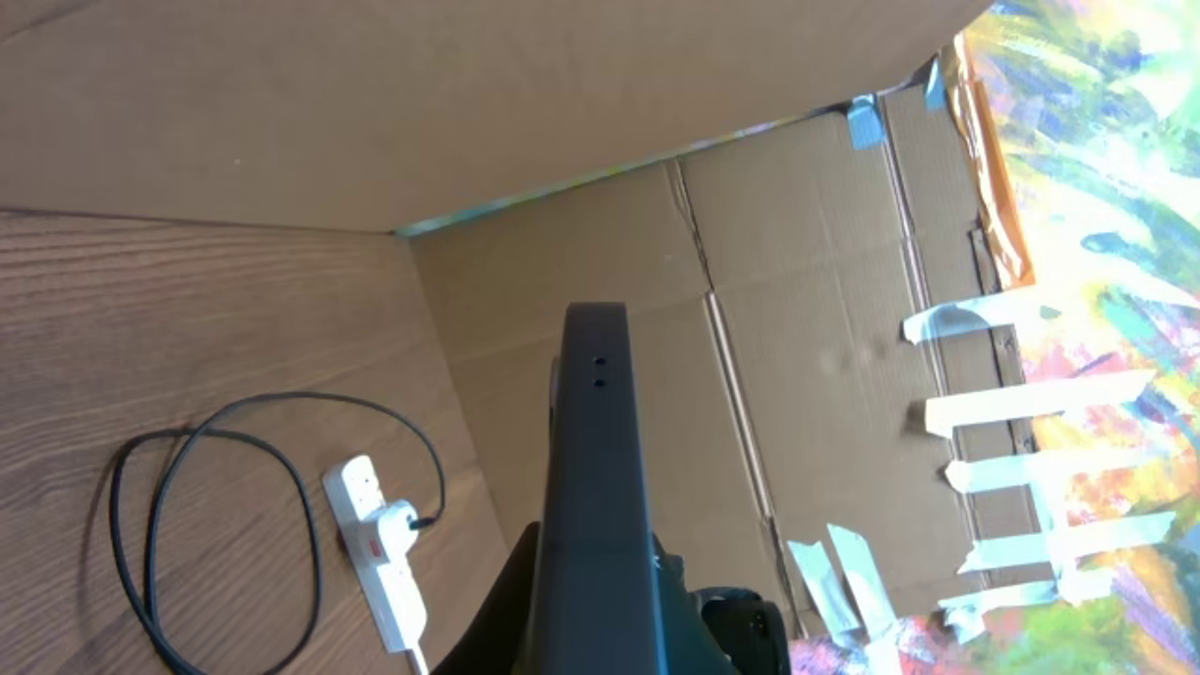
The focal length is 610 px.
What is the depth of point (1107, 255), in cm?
86.9
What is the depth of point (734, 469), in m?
0.978
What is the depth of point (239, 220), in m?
0.576
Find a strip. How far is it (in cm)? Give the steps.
Pixel: (1047, 396)
Edge pixels: (925, 421), (1153, 375)
Size in the image = sqrt((1153 - 925)**2 + (421 - 375)**2) = 233 px
True size ~ 32.8 cm
Distance from the camera = focal length * true size / size in the image = 610 * 32.8 / 233 = 85.9 cm
